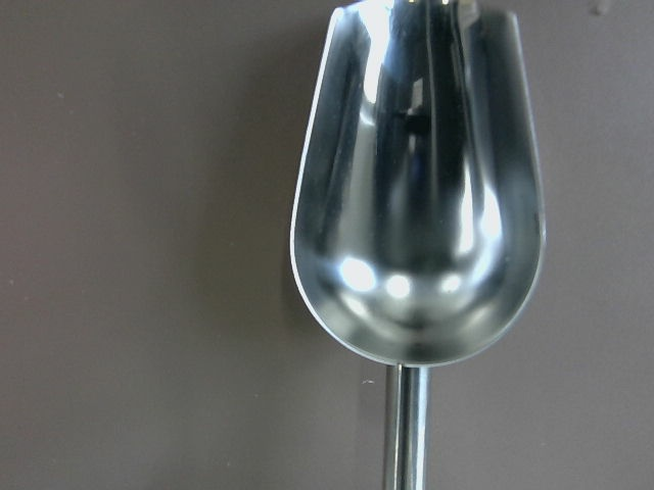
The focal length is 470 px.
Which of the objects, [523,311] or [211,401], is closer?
[523,311]

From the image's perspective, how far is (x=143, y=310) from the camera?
23.6 centimetres

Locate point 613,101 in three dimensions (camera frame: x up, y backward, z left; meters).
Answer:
(0.060, -0.197, -0.119)

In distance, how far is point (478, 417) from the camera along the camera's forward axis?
0.239 metres

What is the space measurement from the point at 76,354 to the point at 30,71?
13.8cm

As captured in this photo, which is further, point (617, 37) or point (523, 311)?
point (523, 311)

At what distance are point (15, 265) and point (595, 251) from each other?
276mm

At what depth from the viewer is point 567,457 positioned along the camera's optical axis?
0.241 meters

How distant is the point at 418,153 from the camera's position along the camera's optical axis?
16.5 centimetres

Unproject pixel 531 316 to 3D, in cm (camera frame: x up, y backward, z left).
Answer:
(-3.5, -22.4, -9.6)

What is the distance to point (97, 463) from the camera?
0.856 feet

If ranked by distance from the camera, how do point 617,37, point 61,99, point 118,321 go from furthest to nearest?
point 118,321 > point 61,99 > point 617,37

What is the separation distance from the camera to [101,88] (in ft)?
0.688

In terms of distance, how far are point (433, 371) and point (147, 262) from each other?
15.0cm

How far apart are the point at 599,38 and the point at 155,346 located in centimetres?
24.5

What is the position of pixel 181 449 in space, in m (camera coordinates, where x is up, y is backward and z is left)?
(-0.112, -0.255, 0.079)

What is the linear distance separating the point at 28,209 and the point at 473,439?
0.248 m

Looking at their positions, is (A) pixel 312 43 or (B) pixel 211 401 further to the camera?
(B) pixel 211 401

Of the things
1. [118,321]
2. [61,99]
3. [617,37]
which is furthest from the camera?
[118,321]

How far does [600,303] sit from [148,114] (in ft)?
0.735

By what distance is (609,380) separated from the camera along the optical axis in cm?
22.9

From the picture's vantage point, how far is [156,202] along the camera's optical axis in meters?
0.222

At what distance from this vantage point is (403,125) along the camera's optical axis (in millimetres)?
161
